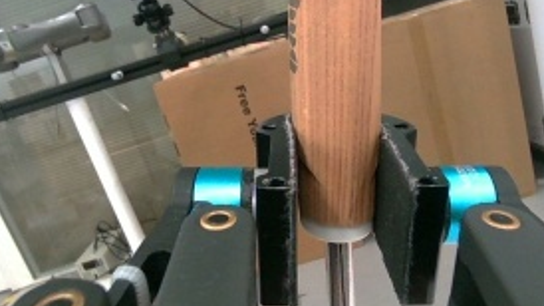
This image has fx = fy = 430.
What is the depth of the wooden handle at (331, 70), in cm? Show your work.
True size ≈ 1.8 cm
Endpoints: (292, 70), (380, 70)
Size in the image = 380 - 292 = 88 px
Depth = focal length · true size / size in the image = 430 · 1.8 / 88 = 8.8 cm
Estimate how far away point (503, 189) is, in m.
0.081
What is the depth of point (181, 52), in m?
0.982
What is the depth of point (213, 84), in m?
1.691
